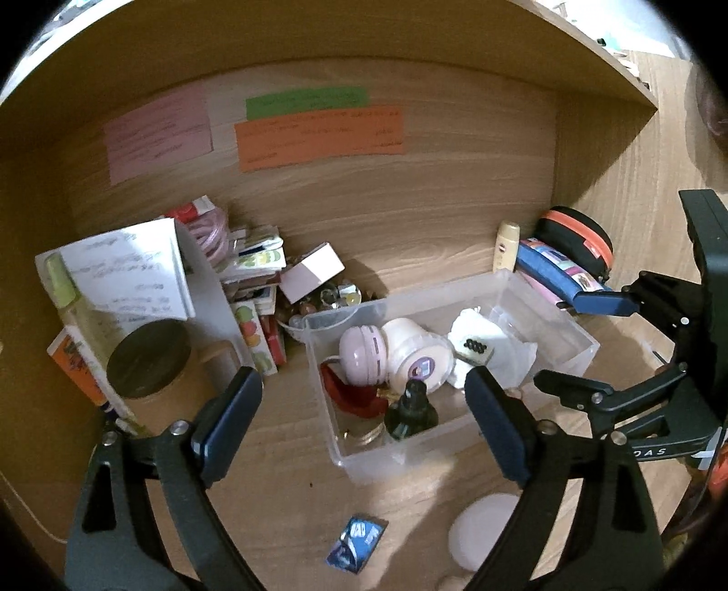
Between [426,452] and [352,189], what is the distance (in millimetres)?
300

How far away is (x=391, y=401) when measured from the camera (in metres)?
0.240

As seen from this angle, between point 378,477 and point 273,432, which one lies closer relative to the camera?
point 378,477

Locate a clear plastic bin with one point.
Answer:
(523, 309)

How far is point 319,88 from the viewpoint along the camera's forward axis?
25.7 cm

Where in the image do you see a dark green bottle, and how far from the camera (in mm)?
[412, 412], 173 mm

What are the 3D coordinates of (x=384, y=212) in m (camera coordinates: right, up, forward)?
(0.028, 0.109, 0.364)

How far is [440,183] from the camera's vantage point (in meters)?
0.364

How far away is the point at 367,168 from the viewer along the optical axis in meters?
0.326

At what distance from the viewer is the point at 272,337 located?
0.282 m

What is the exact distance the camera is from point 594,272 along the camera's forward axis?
12.73 inches

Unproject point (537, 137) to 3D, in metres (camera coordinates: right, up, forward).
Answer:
(0.303, 0.272, 0.360)

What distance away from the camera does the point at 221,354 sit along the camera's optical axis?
22.6cm

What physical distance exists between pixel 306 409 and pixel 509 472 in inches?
9.28

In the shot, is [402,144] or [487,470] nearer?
[487,470]

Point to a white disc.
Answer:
[482,531]

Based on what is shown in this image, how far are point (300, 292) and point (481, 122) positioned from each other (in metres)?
0.349

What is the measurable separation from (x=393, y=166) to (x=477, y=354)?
249mm

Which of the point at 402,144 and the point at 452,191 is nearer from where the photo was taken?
the point at 402,144

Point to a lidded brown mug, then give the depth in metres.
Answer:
(150,359), 0.172 metres

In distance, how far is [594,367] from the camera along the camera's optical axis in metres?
0.258

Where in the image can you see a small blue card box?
(357, 545)

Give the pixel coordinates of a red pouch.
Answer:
(346, 391)
